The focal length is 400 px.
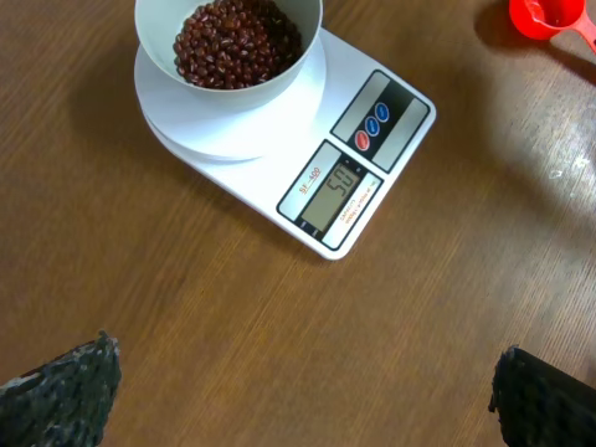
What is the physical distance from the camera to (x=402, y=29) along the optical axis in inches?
13.87

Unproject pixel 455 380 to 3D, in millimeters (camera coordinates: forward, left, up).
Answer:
(291, -116, -116)

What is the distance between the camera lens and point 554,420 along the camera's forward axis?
75 millimetres

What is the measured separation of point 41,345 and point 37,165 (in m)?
0.141

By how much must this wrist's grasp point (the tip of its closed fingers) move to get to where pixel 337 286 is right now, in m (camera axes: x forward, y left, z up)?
(0.211, -0.027, -0.014)

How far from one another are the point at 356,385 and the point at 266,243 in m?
0.124

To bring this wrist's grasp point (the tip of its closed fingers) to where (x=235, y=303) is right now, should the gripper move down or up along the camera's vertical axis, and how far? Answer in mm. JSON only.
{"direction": "down", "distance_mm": 26}

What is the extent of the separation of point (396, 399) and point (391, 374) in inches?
0.69

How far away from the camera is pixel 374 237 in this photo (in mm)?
314

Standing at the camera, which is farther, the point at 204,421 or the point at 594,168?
the point at 594,168

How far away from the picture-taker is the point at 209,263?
311 mm

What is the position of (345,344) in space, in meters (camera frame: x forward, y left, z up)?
(0.297, -0.036, -0.090)

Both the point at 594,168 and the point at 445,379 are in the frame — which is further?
the point at 594,168

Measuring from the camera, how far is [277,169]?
0.987 ft

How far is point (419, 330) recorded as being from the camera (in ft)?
0.980

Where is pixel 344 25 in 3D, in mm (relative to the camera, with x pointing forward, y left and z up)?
(354, -41, 175)

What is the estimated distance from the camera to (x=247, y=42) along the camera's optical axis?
0.286 meters

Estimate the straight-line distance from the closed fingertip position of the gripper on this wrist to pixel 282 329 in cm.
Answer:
21.1

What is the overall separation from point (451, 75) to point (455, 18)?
0.190 feet

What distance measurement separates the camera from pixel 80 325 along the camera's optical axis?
30.3 centimetres

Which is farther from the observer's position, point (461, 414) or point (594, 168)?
point (594, 168)

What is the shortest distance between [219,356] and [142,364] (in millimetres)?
56

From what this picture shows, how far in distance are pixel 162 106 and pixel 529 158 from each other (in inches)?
11.56

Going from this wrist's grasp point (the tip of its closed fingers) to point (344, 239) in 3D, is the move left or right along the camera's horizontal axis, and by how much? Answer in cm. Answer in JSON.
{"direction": "right", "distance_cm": 3.2}

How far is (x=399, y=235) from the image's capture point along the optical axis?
314 mm
